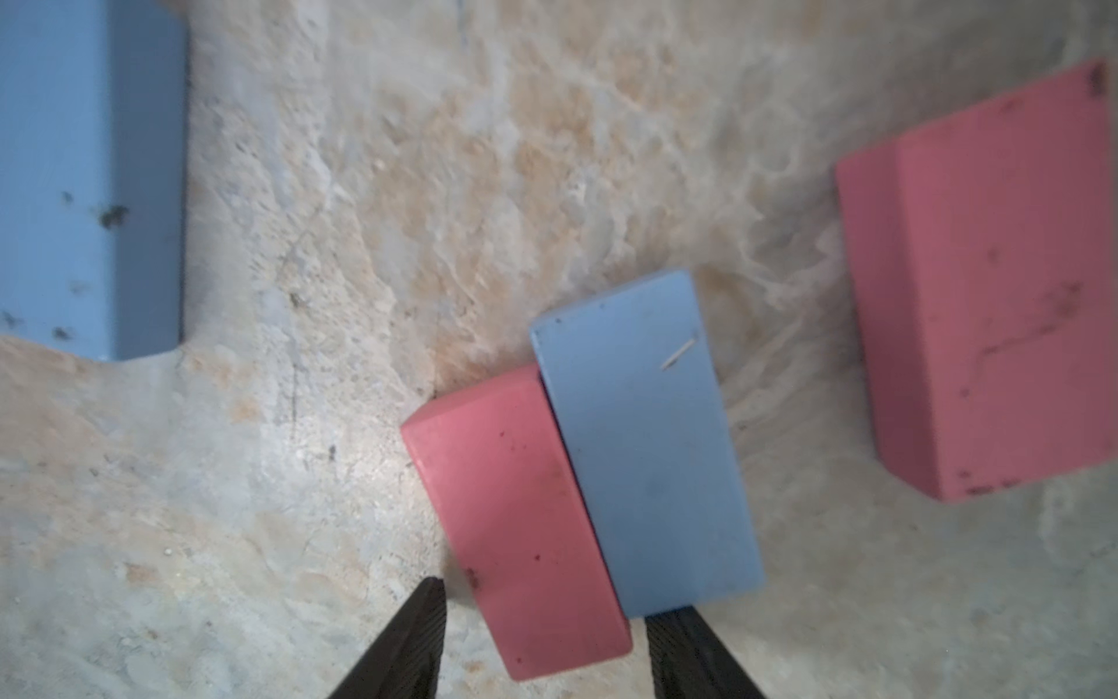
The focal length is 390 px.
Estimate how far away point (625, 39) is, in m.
0.070
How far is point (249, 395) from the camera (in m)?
0.091
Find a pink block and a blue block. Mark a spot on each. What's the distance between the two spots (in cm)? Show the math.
Pink block: at (483, 442), depth: about 7.5 cm
Blue block: at (623, 355), depth: about 6.9 cm
Difference across the image: about 3.0 cm
Depth difference = 7.5 - 6.9 = 0.6 cm
Distance = sqrt(difference across the image^2 + depth difference^2) = sqrt(3.0^2 + 0.6^2) = 3.1 cm
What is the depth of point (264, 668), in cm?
11.1
